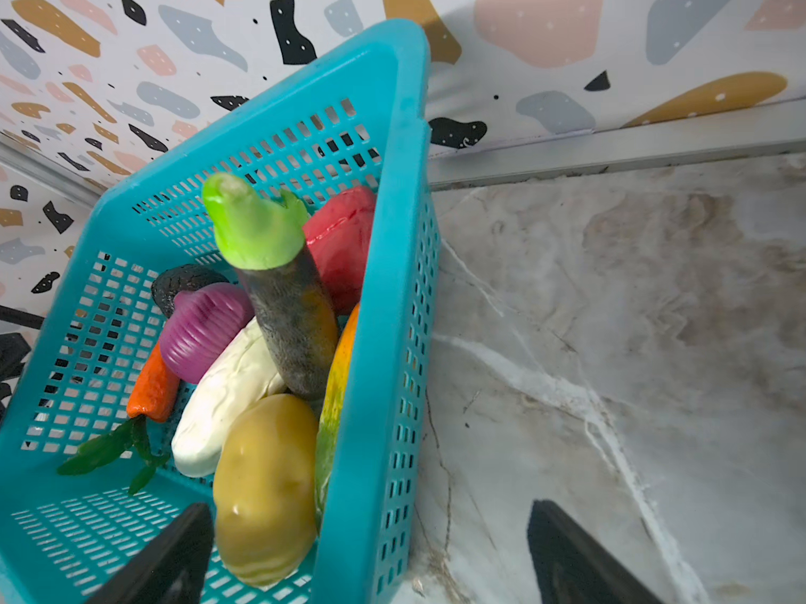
Lateral avoidance of the purple onion at (214, 311): which direction should the gripper move?
Right.

To head to the purple onion at (214, 311), should the teal basket at (334, 131) move down or up in the image?
Down.

right or left: the teal basket at (334, 131) position relative to gripper in the photo?
Left.

